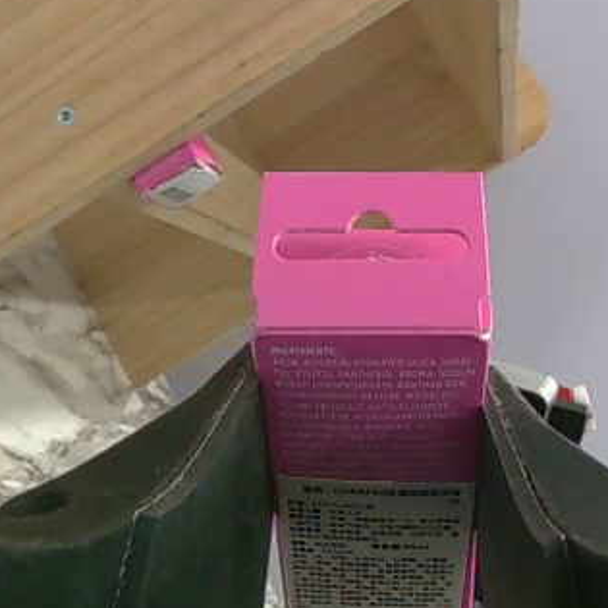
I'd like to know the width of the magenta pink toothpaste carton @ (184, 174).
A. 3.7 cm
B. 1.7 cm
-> A
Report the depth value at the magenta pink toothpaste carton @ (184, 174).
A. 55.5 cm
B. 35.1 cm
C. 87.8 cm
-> B
